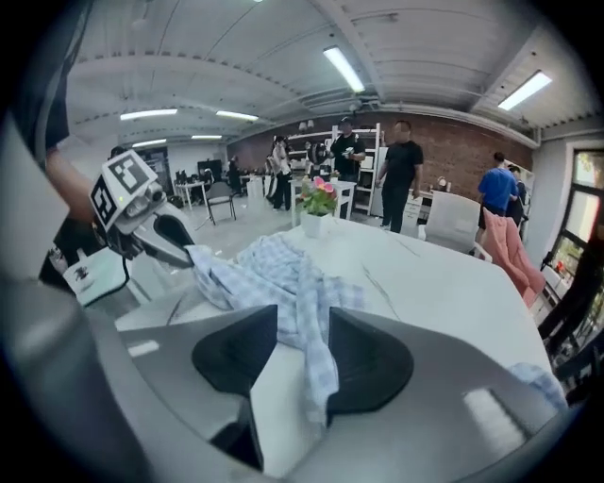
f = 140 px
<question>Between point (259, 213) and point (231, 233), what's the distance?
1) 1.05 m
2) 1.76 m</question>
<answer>1</answer>
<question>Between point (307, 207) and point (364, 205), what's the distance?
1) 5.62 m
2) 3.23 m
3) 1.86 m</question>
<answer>2</answer>
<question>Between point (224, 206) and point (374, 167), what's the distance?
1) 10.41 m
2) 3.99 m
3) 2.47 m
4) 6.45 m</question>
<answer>2</answer>
